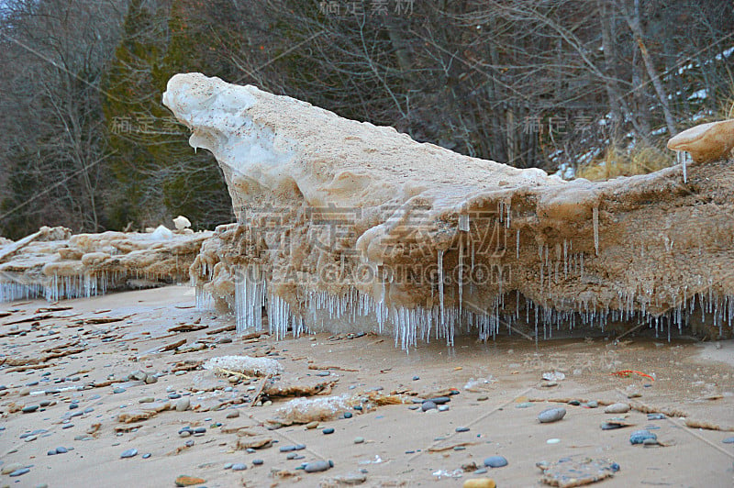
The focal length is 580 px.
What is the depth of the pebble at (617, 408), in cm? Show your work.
Edges: (604, 409), (630, 409)
Real span: about 9.8 cm
Apparent span = 630 - 604 = 26 px
Distance from the camera = focal length * real span / apparent span = 580 * 9.8 / 26 = 218.6 cm
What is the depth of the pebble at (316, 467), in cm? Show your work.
Edges: (303, 468), (333, 464)
Real span: about 10.1 cm
Apparent span = sqrt((333 - 303)^2 + (468 - 464)^2) = 30 px
Distance from the camera = focal length * real span / apparent span = 580 * 10.1 / 30 = 195.3 cm
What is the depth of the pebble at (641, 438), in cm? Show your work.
Edges: (629, 439), (657, 436)
Real span: about 8.7 cm
Apparent span = sqrt((657 - 629)^2 + (439 - 436)^2) = 28 px
Distance from the camera = focal length * real span / apparent span = 580 * 8.7 / 28 = 180.2 cm
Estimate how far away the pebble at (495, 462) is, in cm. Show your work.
Edges: (483, 463), (508, 462)
Real span: about 7.6 cm
Apparent span = sqrt((508 - 483)^2 + (463 - 462)^2) = 25 px
Distance from the camera = focal length * real span / apparent span = 580 * 7.6 / 25 = 176.3 cm
